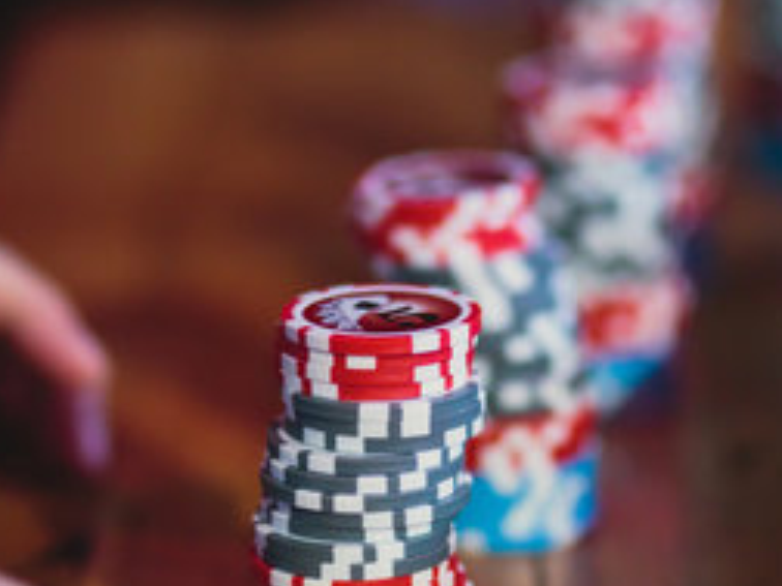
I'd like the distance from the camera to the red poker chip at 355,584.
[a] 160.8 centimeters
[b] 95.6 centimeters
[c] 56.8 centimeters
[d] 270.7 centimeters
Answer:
c
